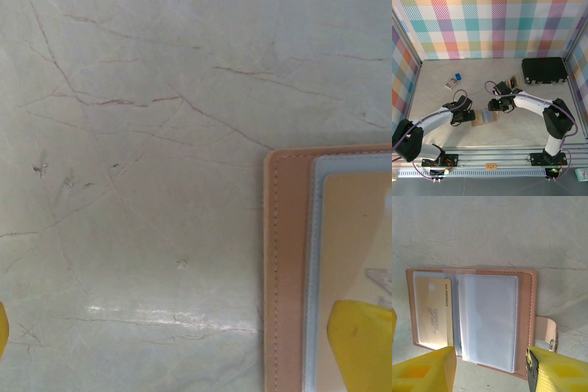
**Question:** Please estimate how far the gold card at (366, 237) lies ahead of the gripper tips along its pointing axis. No need to be exact.
**Answer:** 0.03 m

**Question:** left shift needed to align gripper with the gold card at (366, 237)? (Y/N)
**Answer:** N

